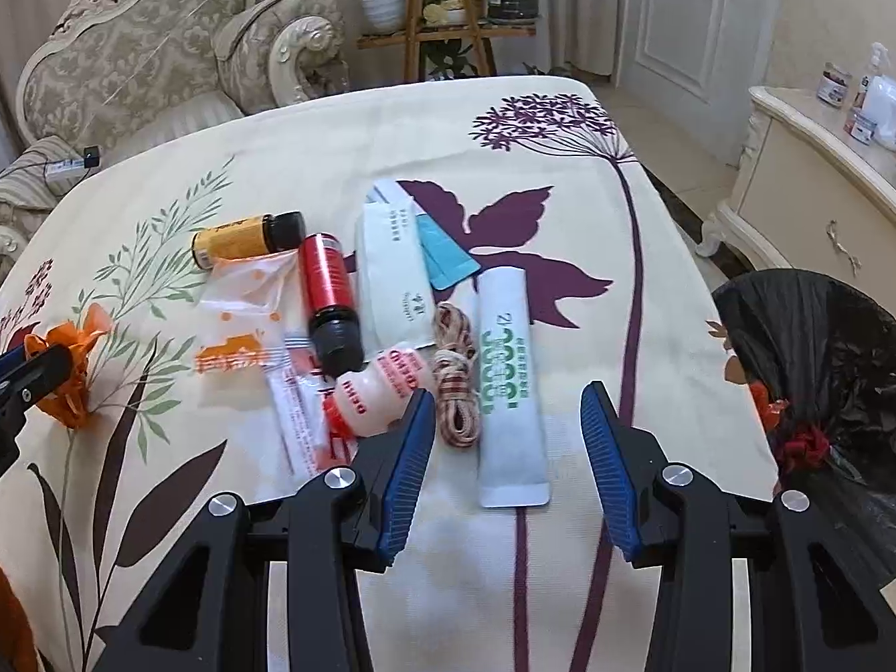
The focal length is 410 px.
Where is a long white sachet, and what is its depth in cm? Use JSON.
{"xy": [510, 383], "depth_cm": 14.5}
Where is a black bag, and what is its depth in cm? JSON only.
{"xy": [850, 383], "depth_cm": 28.6}
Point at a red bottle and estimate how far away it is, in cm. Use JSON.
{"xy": [328, 293], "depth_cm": 16.2}
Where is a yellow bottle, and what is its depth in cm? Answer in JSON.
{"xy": [245, 239], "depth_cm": 19.3}
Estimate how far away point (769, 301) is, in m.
0.289
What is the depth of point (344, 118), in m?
0.323
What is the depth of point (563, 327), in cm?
16.8
